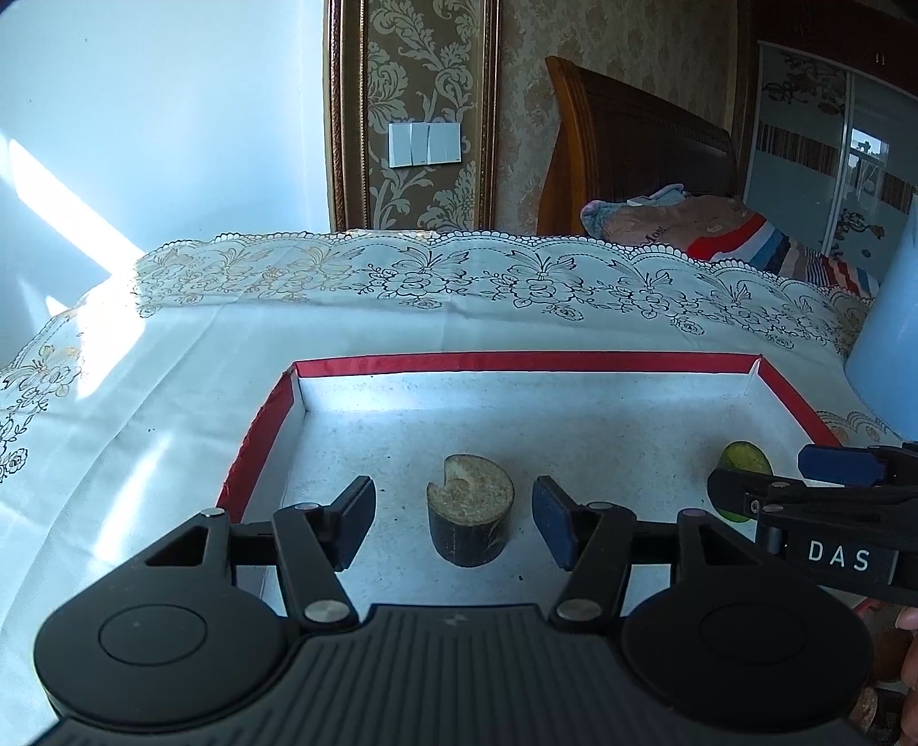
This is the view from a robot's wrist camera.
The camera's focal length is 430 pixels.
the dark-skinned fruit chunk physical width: 3.0 cm
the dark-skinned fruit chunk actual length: 4.7 cm
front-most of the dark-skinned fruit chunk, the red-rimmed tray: the dark-skinned fruit chunk
